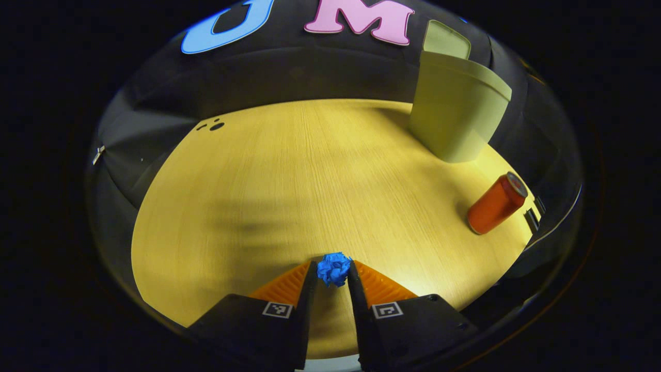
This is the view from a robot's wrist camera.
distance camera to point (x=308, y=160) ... 29.0 centimetres
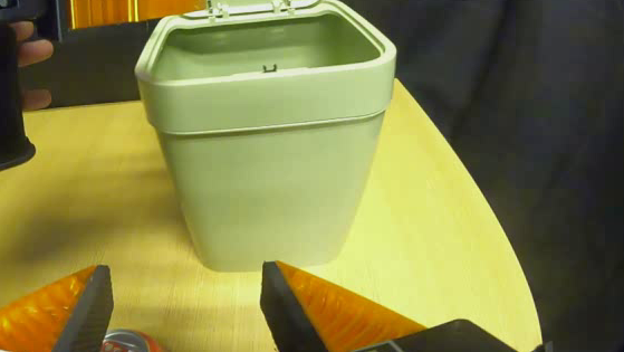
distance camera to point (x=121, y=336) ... 22.3 centimetres
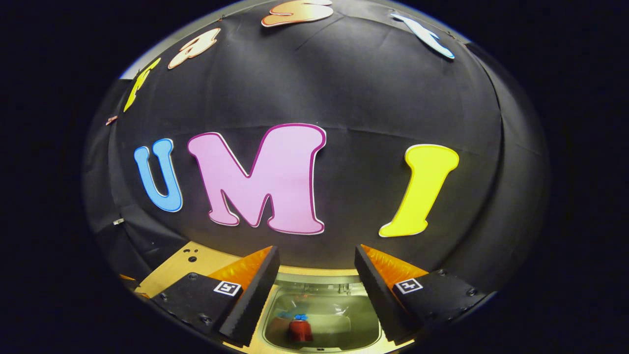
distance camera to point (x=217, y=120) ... 27.3 centimetres
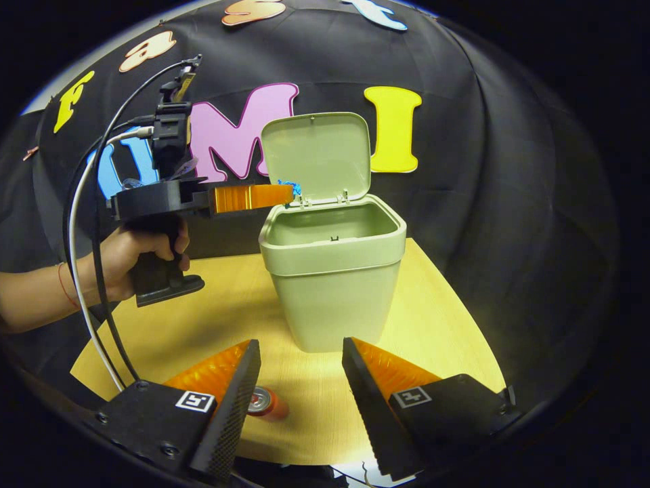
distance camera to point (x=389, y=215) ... 31.9 centimetres
